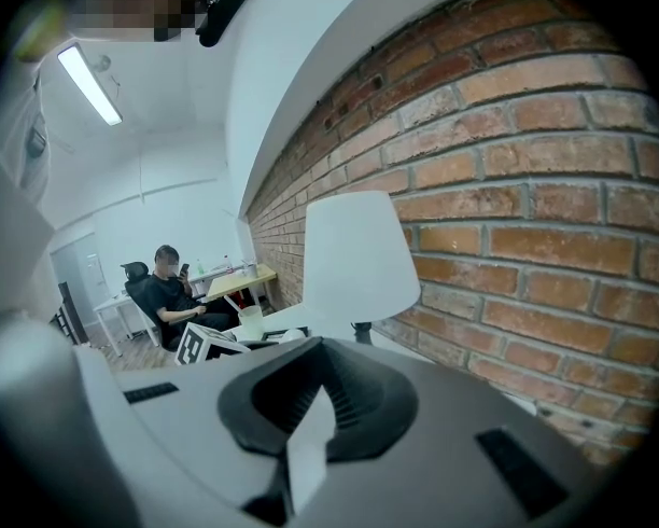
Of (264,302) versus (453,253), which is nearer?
(453,253)

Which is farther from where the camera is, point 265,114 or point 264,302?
point 264,302

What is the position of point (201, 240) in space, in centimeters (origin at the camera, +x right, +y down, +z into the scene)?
(-177.6, -31.6, 193.1)

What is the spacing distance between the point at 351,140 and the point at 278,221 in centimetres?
73.0

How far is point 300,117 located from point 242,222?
2.110m

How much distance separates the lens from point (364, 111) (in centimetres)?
28.5

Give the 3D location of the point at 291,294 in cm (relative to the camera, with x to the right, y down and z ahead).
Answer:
(-26.9, 21.7, 112.7)

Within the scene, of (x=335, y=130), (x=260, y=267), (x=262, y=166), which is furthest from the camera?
(x=260, y=267)

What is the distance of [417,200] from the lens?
10.56 inches

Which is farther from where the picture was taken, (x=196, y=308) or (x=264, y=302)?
(x=264, y=302)

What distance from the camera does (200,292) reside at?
65.51 inches

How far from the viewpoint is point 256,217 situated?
1.543 meters

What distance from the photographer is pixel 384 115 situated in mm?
254

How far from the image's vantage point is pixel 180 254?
1.783m

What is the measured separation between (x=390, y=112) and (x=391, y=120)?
0.017 meters

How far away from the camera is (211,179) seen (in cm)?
187.9

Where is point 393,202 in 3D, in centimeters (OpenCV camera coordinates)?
(13.2, -12.7, 31.2)

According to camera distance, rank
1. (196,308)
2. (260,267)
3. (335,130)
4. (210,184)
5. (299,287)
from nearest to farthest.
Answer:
(335,130) → (299,287) → (196,308) → (260,267) → (210,184)

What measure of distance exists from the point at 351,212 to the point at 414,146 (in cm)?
19.4

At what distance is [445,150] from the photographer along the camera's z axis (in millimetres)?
197

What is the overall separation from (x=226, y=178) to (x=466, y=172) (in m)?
2.720

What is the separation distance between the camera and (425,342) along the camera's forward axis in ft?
1.045

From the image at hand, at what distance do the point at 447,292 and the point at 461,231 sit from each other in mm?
113
